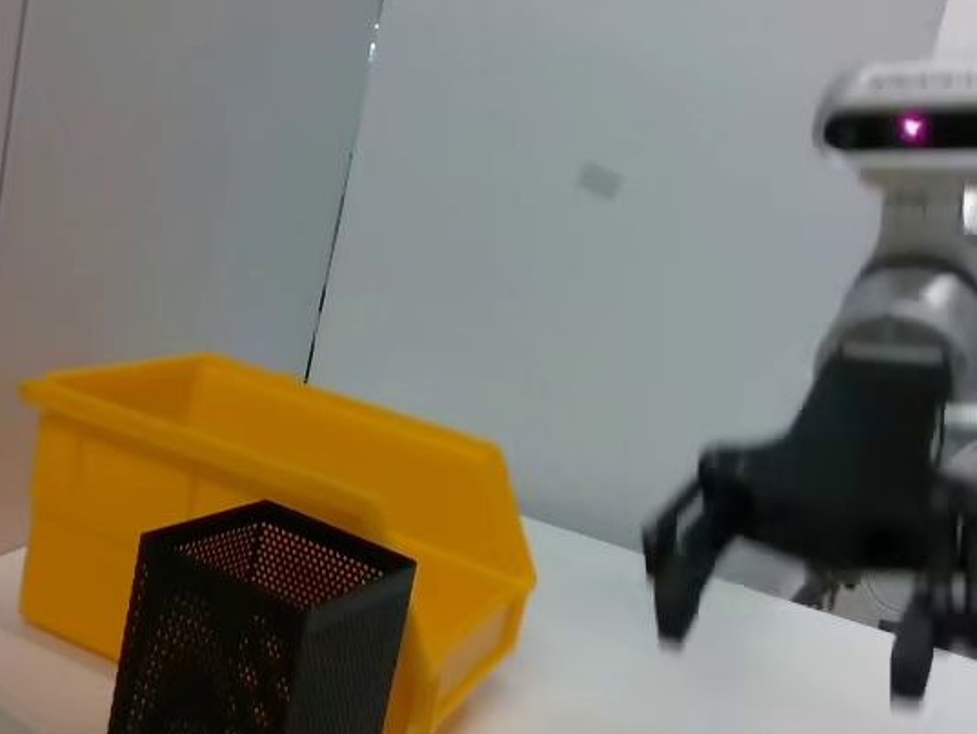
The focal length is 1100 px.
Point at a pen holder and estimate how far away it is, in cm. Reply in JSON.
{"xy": [262, 634], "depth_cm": 34.6}
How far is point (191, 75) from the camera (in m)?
0.642
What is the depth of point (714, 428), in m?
0.819
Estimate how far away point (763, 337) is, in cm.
80.3
